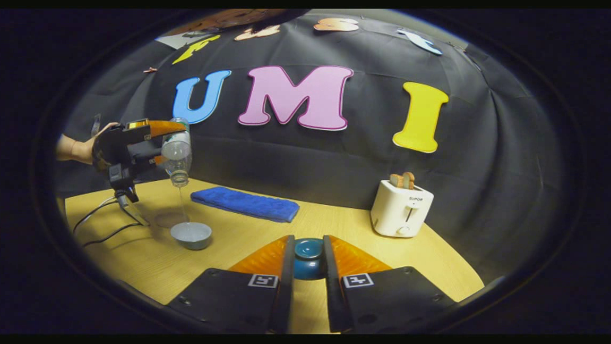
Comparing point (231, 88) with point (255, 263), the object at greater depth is point (231, 88).
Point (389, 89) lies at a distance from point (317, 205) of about 0.538 metres.
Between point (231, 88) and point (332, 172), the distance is 0.528 metres.
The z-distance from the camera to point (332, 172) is 0.531 metres.
